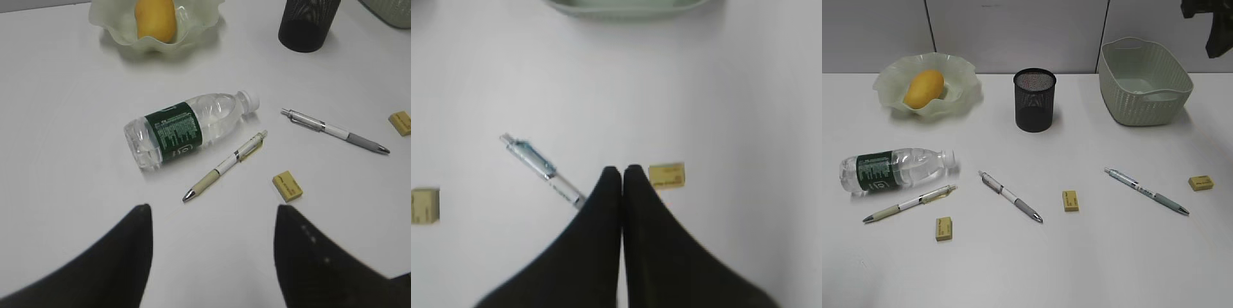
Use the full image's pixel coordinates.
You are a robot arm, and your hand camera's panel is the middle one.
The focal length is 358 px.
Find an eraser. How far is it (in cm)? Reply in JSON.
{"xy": [667, 175], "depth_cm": 33.7}
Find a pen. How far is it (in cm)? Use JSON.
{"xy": [542, 169], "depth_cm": 33.3}
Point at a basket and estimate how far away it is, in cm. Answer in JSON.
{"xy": [626, 9], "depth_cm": 26.2}
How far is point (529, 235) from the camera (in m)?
0.34
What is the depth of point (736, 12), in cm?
34.1
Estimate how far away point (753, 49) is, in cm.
34.4
